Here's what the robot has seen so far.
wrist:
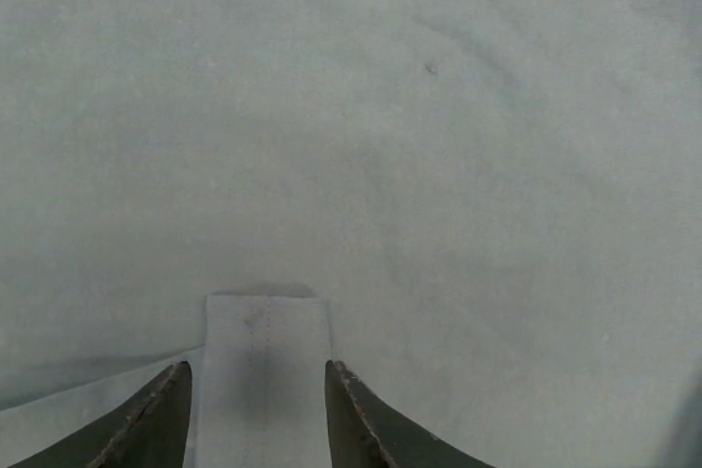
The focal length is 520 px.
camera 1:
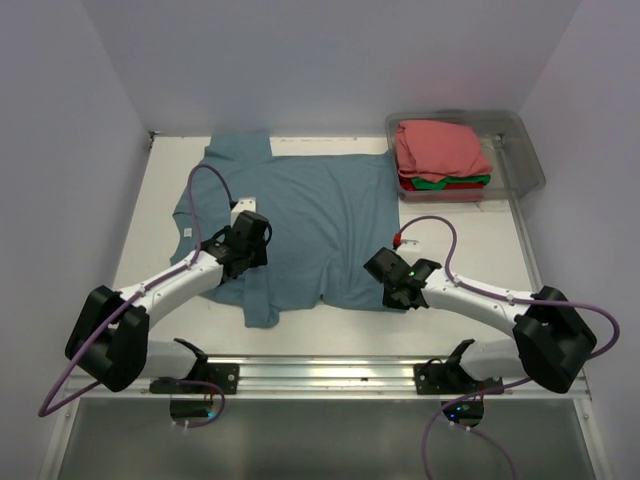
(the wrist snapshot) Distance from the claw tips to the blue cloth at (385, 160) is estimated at 101mm.
